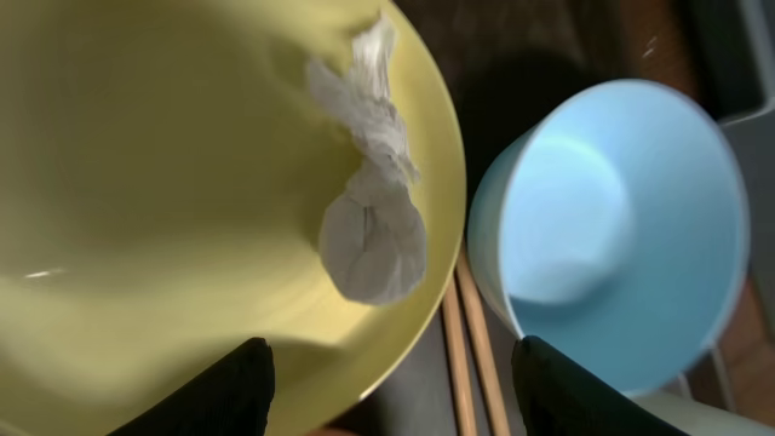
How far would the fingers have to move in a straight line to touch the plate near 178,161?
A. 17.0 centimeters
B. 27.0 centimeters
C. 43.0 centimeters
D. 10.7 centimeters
D. 10.7 centimeters
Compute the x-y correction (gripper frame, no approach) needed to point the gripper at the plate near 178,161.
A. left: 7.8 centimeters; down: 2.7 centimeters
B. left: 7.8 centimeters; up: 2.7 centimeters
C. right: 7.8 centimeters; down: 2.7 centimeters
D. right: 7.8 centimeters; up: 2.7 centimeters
B. left: 7.8 centimeters; up: 2.7 centimeters
